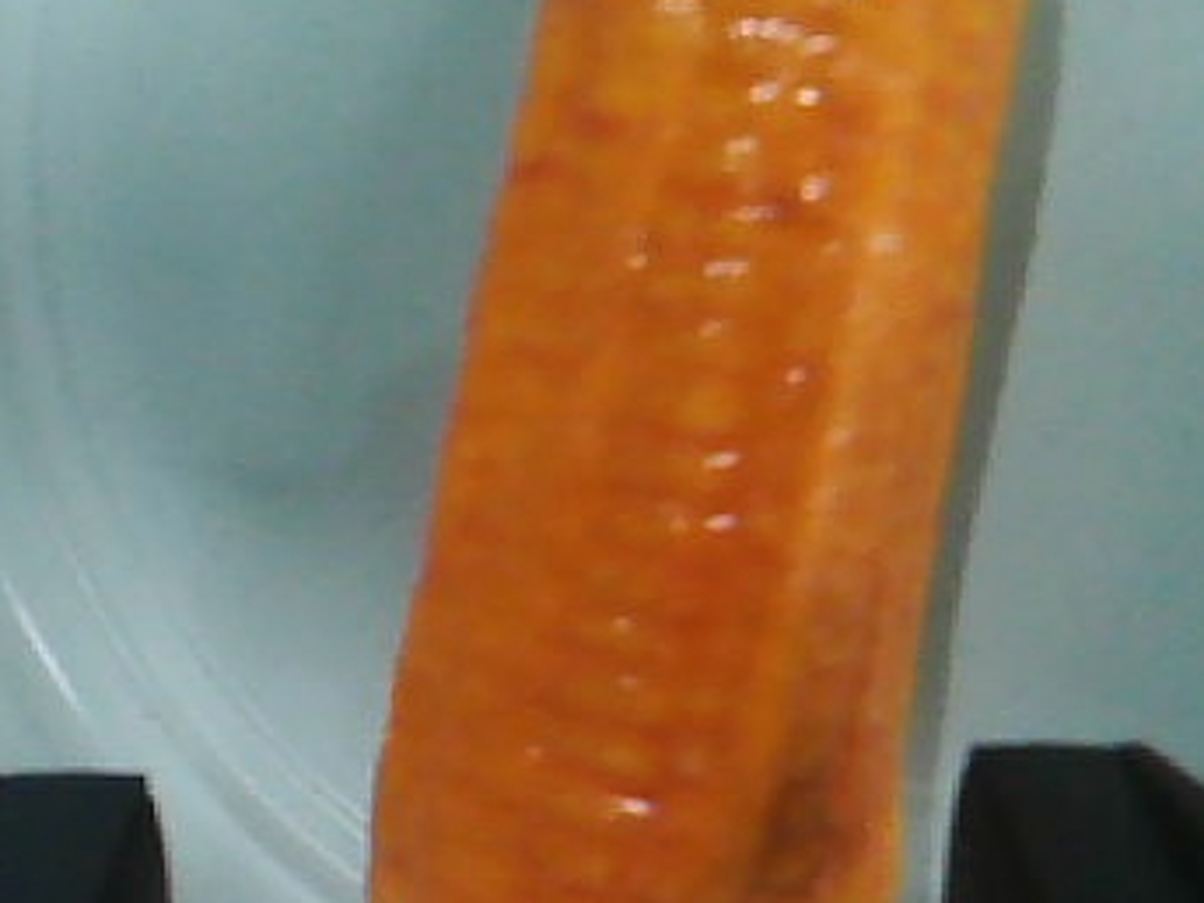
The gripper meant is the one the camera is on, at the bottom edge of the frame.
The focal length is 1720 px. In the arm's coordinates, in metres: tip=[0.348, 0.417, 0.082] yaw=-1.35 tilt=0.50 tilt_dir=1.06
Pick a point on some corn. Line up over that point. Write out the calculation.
Corn: pixel (652, 687)
Spot straight below the gripper: (609, 849)
Gap right in the picture ≈ 0.004 m
Gap up in the picture ≈ 0.012 m
Picture right, in the arm's axes = (cos(yaw), sin(yaw)) = (cos(-1.35), sin(-1.35)) = (0.219, -0.976)
Picture up, in the arm's axes = (-sin(yaw), cos(yaw)) = (0.976, 0.219)
Move = gap right × picture right + gap up × picture up = 0.004 × (0.219, -0.976) + 0.012 × (0.976, 0.219) = (0.013, -0.001) m
Target = tip + move = (0.348, 0.417) + (0.013, -0.001) = (0.361, 0.416) m
Distance to move = √(0.013² + (-0.001)²) = 0.013 m
Lined up already (within 0.02 m)? 0.013 < 0.02, so yes
